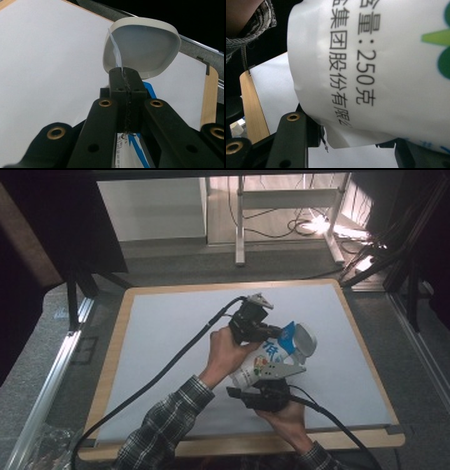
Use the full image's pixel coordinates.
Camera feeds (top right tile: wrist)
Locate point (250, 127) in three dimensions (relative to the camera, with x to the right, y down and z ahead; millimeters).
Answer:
(-150, 75, 252)

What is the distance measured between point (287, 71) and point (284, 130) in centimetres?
28.2

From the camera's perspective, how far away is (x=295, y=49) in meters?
0.064

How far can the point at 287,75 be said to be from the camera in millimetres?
321

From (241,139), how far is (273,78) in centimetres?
28.9

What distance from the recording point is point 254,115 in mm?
270

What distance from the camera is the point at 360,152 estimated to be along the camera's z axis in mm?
166

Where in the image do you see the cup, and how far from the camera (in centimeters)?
(399, 63), 4.8 centimeters

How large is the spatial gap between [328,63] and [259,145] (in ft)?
0.159

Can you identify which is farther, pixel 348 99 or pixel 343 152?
pixel 343 152

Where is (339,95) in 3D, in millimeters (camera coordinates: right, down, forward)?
(1, 5, 61)

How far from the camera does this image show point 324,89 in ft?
0.208

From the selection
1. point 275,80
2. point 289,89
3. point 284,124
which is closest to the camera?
point 284,124

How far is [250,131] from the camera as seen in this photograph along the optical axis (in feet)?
0.808

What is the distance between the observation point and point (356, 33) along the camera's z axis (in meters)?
0.051

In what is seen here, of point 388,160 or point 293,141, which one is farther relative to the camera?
point 388,160

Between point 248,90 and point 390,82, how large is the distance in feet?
1.171

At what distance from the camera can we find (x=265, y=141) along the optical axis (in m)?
0.069
